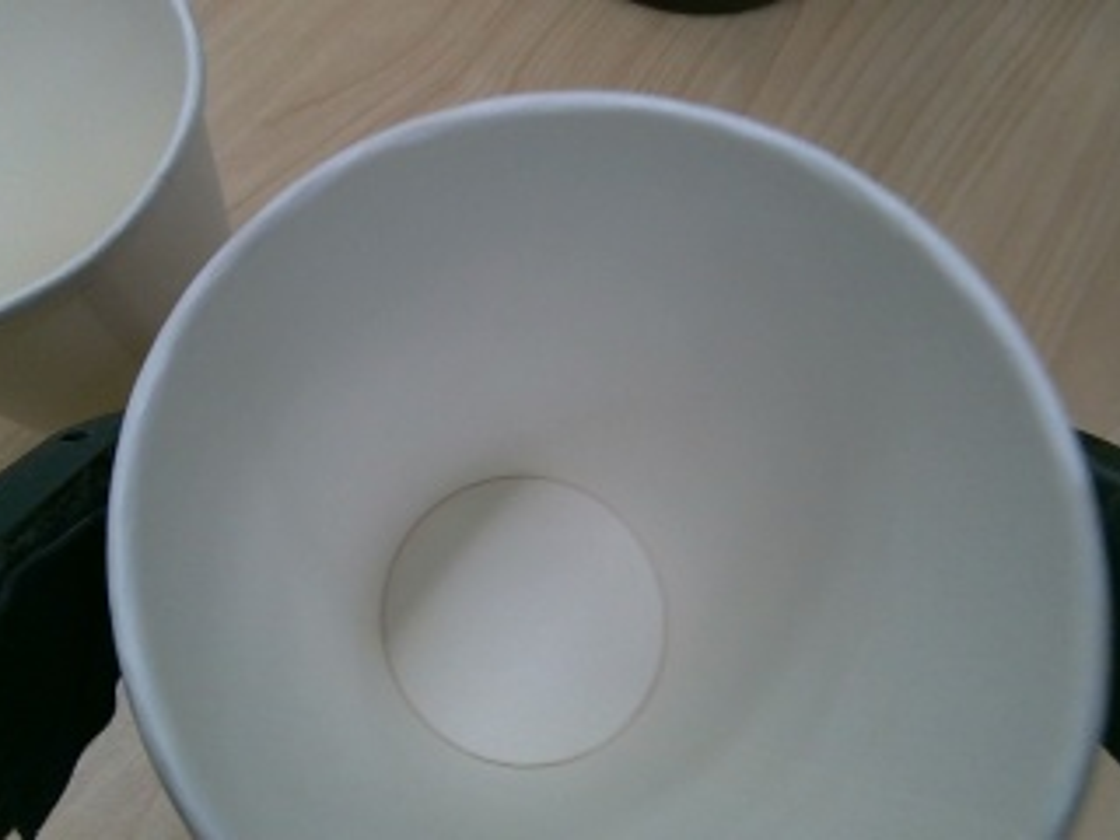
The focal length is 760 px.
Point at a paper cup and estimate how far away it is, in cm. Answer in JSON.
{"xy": [607, 540], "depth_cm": 13.0}
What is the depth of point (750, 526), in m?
0.098
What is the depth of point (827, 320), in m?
0.080
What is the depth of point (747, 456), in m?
0.096
